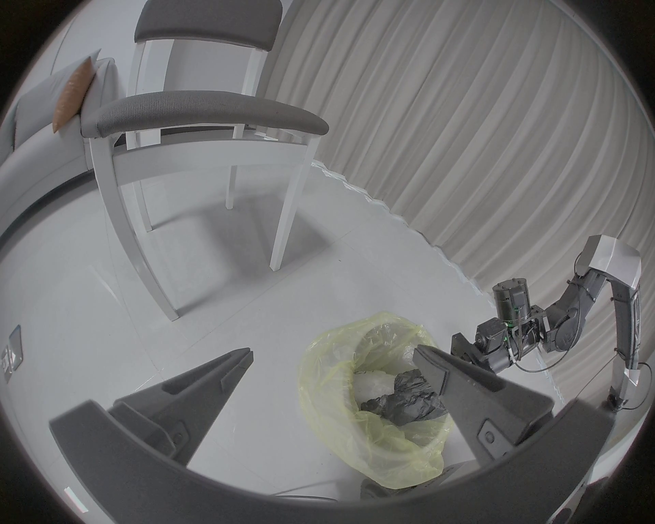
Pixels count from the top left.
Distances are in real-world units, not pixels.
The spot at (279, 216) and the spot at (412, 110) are 1.160 m apart.
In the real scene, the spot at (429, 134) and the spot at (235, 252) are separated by 1.333 m, point to point.
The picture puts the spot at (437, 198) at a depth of 1.046 m.
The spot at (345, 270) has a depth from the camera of 0.696 m.
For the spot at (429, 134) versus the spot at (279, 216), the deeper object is the spot at (429, 134).
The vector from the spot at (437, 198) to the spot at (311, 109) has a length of 1.241 m.
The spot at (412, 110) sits 0.893 m from the camera.
